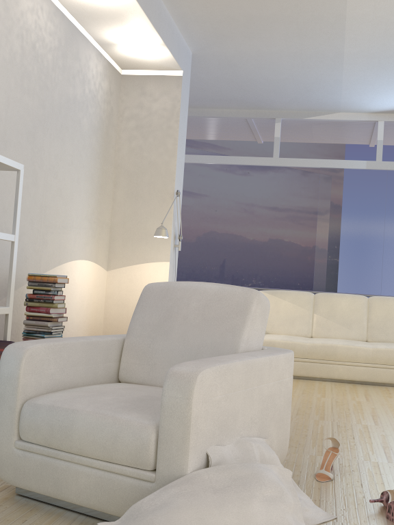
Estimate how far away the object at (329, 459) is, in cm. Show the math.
Edge pixels: (333, 437), (323, 482)
Actual span ~ 21.5 cm
Span in the image = sqrt((333 - 323)**2 + (482 - 437)**2) = 46 px
Focal length ~ 610 px
Distance from the camera = focal length * actual span / span in the image = 610 * 21.5 / 46 = 285.1 cm
